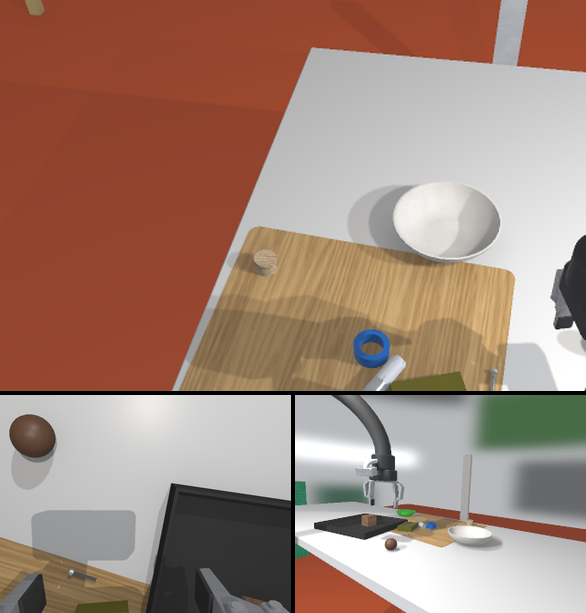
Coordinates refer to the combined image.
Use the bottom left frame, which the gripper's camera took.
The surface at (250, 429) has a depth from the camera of 21.2 centimetres.
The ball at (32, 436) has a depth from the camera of 16.6 centimetres.
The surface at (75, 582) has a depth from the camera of 24.4 centimetres.
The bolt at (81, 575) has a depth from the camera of 23.6 centimetres.
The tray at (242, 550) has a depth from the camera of 24.4 centimetres.
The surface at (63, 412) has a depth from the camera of 19.5 centimetres.
